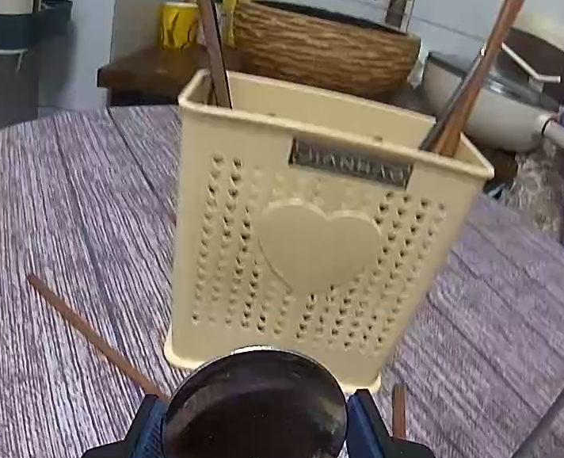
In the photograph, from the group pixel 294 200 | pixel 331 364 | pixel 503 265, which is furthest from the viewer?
pixel 503 265

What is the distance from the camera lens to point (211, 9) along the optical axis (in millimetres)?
229

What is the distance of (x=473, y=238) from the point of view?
503 millimetres

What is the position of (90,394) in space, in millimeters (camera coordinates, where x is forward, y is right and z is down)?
(235, -103, 87)

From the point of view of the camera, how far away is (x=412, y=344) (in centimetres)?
32.8

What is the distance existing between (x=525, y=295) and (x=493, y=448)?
0.206 meters

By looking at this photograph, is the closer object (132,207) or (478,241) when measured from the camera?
(132,207)

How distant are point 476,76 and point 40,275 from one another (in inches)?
11.91

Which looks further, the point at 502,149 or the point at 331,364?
the point at 502,149

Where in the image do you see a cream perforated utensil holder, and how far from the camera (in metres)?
(319, 238), 0.220 metres

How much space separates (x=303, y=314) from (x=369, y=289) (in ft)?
0.120

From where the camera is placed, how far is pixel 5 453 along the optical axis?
18.9 centimetres

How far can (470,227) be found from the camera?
0.524m

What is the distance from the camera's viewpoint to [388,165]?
201mm

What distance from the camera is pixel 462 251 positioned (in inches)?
18.34

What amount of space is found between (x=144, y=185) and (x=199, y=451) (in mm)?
369

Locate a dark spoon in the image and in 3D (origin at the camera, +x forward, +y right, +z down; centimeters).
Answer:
(256, 429), at (10.6, -0.6, 4.6)

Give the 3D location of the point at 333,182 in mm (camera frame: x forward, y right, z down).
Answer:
(206, 22, -20)

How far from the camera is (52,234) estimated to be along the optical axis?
0.348m
